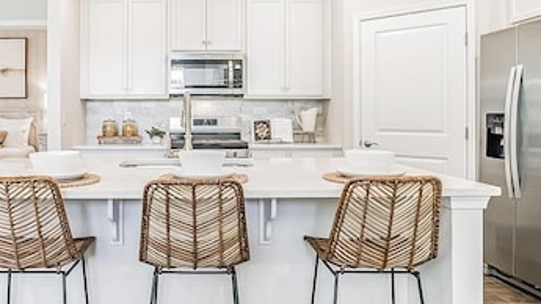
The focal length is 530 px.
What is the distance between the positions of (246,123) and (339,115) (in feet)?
3.07

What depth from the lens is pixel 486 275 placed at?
4090 millimetres

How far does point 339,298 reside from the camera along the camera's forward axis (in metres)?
2.45

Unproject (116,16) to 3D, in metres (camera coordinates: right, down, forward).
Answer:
(-1.45, -1.28, 4.73)

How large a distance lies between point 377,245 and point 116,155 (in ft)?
10.3

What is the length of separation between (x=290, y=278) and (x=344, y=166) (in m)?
0.55

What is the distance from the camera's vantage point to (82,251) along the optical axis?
1953mm

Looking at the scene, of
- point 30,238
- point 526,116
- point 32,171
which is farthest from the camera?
point 526,116

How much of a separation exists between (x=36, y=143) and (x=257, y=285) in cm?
431

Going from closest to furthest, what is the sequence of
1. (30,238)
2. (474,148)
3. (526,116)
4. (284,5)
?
1. (30,238)
2. (526,116)
3. (474,148)
4. (284,5)

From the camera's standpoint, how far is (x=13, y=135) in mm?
5538

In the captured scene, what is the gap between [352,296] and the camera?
2.46 meters

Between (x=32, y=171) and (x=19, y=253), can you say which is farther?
(x=32, y=171)

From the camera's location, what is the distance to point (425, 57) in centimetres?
432

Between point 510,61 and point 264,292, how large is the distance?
2.27 metres

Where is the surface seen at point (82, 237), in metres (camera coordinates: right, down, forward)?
(-0.82, 0.37, 2.22)

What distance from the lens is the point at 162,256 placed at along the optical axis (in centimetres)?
189

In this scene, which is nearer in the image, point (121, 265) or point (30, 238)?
point (30, 238)

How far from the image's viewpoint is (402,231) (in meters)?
1.97

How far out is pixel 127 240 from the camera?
7.41 ft

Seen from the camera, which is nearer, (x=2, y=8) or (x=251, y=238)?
(x=251, y=238)

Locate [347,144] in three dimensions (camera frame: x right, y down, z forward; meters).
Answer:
(0.64, -0.07, 4.72)

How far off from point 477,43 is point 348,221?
2663 mm
